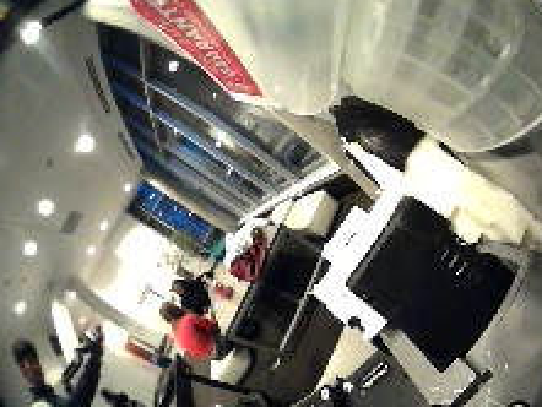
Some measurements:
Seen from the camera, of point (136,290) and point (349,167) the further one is point (136,290).
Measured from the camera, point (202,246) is 5.93 metres away.
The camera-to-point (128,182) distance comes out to 4.80 metres.
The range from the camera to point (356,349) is 0.33 metres.
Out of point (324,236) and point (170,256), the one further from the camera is point (170,256).
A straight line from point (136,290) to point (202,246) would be 2.60 metres long.
